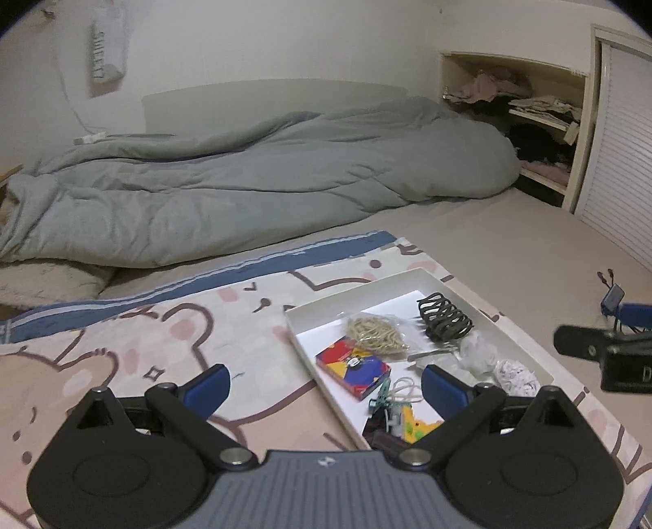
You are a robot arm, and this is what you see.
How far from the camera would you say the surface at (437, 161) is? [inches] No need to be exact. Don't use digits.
Thirty-six inches.
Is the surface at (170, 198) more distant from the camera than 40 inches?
No.
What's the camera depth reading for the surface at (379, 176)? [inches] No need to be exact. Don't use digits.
Thirty-two inches.
